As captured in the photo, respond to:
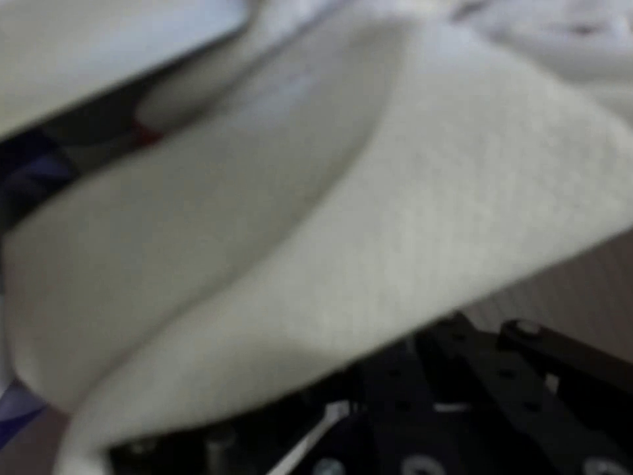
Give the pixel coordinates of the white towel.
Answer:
[276,251]

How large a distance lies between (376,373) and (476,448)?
0.87 inches

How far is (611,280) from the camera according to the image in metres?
0.338

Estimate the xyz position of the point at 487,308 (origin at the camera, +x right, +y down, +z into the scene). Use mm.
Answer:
(114, 48, 331)

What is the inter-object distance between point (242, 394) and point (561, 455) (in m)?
0.053

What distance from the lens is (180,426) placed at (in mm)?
85

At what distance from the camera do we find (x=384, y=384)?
95 mm

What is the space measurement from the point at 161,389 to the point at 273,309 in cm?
2.5

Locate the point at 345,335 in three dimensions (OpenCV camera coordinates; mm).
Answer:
(5, 17, 83)

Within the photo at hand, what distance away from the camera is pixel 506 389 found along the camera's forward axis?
96 mm

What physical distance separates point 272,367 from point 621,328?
1.091 feet

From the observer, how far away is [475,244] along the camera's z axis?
82 millimetres

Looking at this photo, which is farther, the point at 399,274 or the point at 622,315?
the point at 622,315

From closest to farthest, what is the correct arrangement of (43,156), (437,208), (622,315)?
(437,208) → (43,156) → (622,315)

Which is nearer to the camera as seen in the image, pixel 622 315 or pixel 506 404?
pixel 506 404

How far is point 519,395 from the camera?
0.309 ft

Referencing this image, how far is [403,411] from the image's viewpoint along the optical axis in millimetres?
87

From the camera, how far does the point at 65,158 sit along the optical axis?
11.2cm
